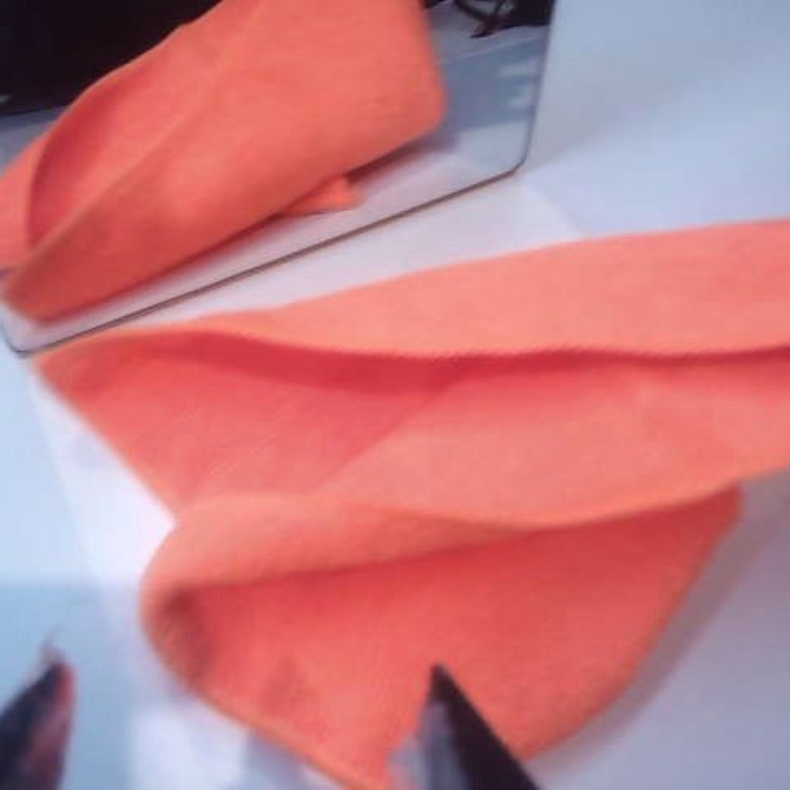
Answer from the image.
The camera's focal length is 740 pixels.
fingertips to the cloth at (469, 468): 105 mm.
